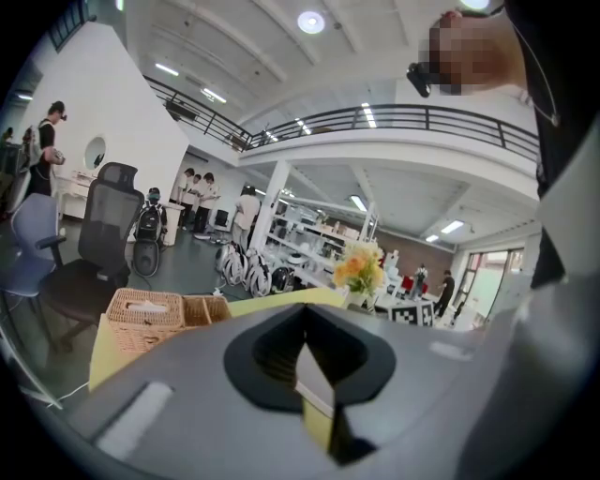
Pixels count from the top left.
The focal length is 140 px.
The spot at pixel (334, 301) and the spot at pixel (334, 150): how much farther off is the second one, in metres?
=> 1.3
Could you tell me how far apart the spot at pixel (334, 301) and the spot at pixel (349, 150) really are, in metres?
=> 2.2
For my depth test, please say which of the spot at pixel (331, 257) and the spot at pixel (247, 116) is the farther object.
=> spot at pixel (247, 116)
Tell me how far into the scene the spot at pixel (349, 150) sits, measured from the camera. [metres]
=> 2.0
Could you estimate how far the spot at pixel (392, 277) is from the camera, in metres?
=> 5.0
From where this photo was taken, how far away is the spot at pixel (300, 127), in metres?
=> 2.9
